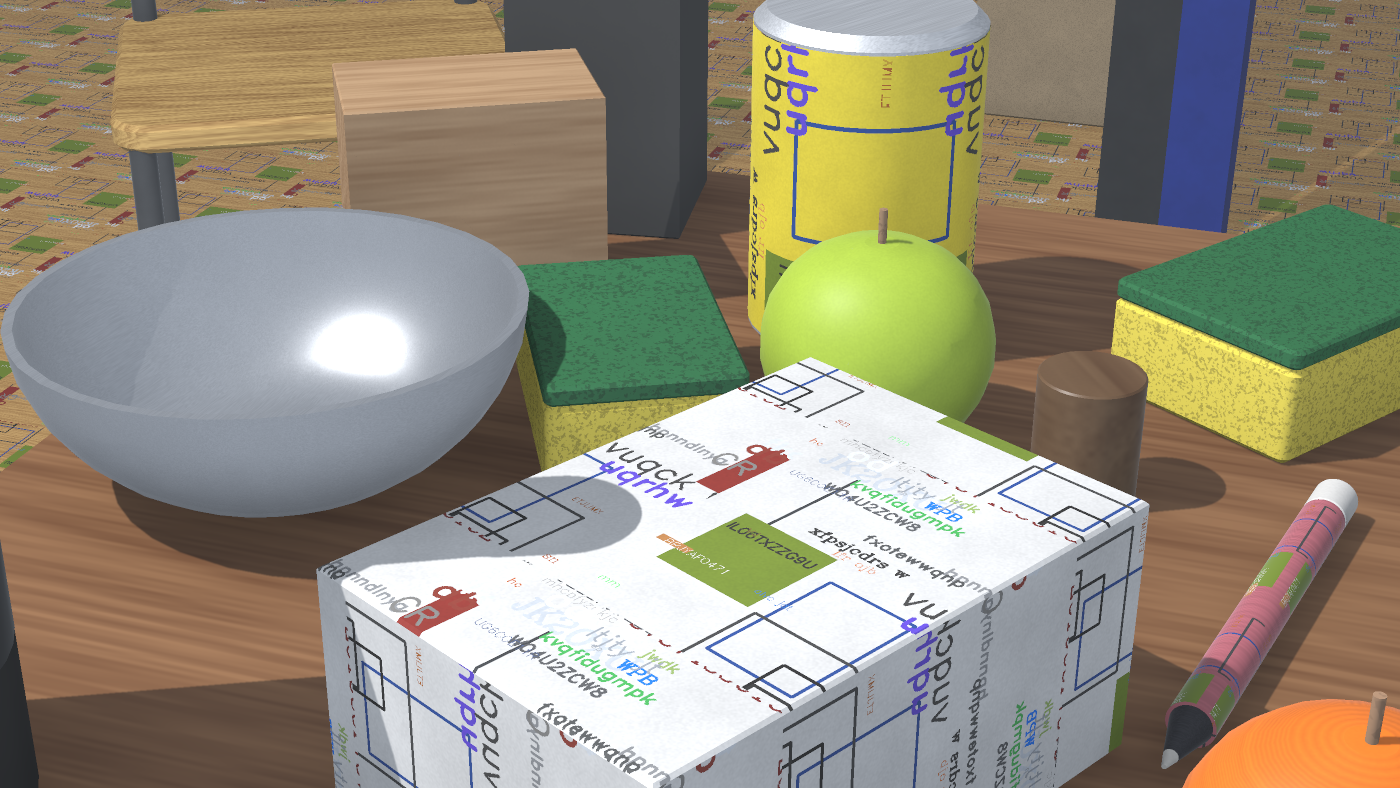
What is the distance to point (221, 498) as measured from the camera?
0.546m

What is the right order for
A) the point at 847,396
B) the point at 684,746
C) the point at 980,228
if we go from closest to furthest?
1. the point at 684,746
2. the point at 847,396
3. the point at 980,228

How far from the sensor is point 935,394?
58.4cm

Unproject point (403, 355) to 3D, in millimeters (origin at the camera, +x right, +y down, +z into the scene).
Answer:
(-91, -12, 642)

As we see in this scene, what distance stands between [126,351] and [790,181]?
8.21 inches

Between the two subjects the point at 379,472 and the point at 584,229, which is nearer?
the point at 379,472

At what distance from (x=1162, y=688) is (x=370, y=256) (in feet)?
0.930

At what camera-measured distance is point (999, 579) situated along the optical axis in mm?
428

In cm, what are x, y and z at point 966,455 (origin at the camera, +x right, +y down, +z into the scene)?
(6.1, 1.4, 47.6)

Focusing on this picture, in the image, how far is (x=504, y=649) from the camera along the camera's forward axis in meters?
0.403

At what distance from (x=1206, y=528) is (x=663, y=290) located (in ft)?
0.579

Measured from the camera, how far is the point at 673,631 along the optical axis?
41.0 centimetres

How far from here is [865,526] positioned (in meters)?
0.447

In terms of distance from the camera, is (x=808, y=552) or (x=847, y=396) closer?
(x=808, y=552)

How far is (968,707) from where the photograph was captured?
1.417 ft

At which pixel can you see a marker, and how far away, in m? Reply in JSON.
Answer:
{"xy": [1257, 621], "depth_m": 0.514}

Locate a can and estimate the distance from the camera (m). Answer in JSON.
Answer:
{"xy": [863, 126], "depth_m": 0.628}

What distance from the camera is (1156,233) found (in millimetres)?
774

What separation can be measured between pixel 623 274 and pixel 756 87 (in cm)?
7.2
